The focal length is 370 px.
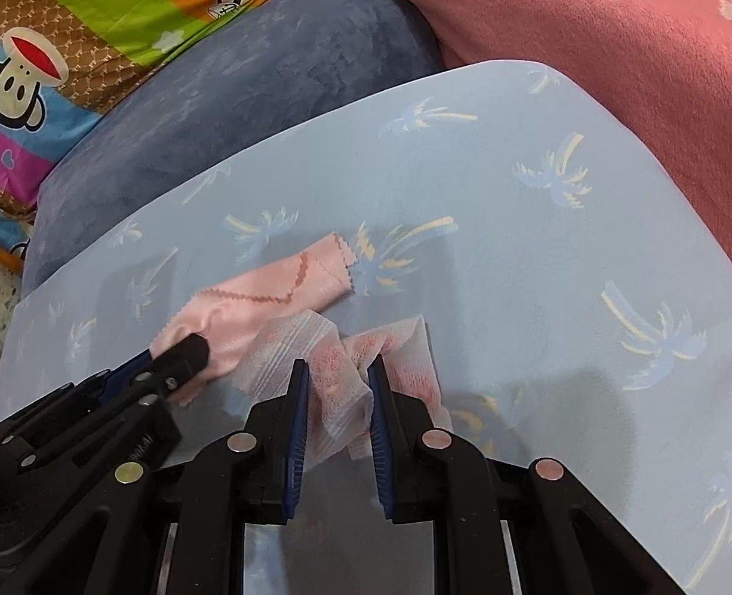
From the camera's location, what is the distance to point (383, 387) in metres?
0.10

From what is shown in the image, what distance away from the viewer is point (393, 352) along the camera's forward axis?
140 millimetres

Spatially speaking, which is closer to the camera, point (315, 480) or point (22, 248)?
point (315, 480)

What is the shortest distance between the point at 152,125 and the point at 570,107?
488 mm

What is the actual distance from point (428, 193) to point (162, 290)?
16.9 centimetres

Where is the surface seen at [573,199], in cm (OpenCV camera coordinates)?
(9.7, -4.4, 14.8)

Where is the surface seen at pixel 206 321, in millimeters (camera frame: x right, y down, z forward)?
(-77, 12, 167)

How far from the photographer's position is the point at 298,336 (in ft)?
0.44

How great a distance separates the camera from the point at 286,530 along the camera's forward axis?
0.12 meters

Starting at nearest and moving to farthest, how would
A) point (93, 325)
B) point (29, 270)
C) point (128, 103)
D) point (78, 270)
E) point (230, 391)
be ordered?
1. point (230, 391)
2. point (93, 325)
3. point (78, 270)
4. point (29, 270)
5. point (128, 103)

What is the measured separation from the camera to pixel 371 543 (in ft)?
0.37

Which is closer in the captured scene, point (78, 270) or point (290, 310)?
point (290, 310)

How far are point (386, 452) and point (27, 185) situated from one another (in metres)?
0.88

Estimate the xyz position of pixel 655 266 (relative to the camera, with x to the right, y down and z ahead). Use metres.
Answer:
(0.123, -0.011, 0.121)

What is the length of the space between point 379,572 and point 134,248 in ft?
0.88

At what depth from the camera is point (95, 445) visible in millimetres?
77

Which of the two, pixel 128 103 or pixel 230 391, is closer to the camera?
pixel 230 391

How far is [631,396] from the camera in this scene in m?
0.10

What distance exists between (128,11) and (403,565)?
83.2cm

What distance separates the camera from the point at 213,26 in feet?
1.87

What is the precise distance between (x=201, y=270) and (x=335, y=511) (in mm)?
152

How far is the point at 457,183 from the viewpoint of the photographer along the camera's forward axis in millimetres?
173

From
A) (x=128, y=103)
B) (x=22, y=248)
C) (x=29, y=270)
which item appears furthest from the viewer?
(x=22, y=248)
